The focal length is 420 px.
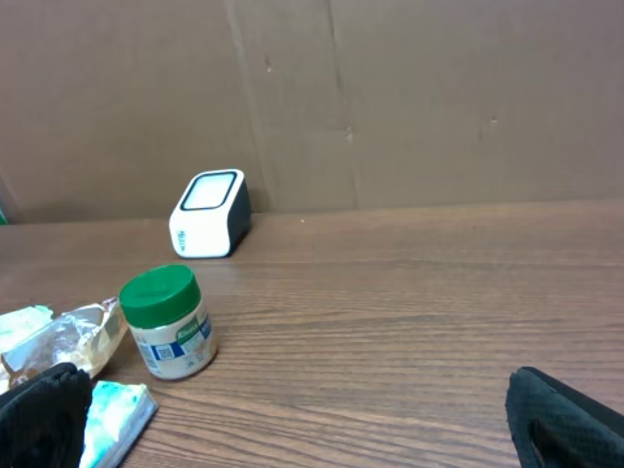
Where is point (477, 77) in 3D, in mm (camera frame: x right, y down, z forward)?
(204, -193, 520)

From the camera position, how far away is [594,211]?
51.5cm

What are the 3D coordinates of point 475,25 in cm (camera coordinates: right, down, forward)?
(19.2, -24.6, 49.5)

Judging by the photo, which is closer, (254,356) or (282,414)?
(282,414)

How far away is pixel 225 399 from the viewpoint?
0.345 metres

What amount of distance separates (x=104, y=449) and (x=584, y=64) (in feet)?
1.977

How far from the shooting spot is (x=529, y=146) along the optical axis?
0.538 m

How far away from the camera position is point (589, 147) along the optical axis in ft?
1.701

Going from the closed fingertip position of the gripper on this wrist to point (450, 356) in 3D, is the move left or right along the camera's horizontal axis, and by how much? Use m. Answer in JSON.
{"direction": "right", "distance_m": 0.114}

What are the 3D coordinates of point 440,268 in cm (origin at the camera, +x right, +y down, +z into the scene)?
(14.0, 3.8, 46.3)

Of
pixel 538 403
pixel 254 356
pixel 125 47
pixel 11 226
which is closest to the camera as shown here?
pixel 538 403

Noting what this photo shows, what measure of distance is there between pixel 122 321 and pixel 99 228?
448mm

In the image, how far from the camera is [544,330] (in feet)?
1.153

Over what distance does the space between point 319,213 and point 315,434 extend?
0.400 meters

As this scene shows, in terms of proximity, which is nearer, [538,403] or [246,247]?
[538,403]

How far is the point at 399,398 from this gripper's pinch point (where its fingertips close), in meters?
0.247

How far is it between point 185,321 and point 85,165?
1.938 feet

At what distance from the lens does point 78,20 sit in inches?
25.81

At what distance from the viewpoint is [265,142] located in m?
0.651

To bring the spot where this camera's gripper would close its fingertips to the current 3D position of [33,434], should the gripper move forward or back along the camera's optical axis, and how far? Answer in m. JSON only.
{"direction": "back", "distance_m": 0.019}

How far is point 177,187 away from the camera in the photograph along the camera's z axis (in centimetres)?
74.9

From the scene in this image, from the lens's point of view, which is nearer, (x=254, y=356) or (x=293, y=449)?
(x=293, y=449)

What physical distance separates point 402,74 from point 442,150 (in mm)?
114

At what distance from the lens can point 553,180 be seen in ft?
1.800

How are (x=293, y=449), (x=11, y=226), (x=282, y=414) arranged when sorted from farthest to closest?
(x=11, y=226) → (x=282, y=414) → (x=293, y=449)

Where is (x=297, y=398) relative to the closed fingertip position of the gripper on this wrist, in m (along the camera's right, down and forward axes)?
(-0.011, 0.095, 0.238)

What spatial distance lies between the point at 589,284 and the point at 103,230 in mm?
748
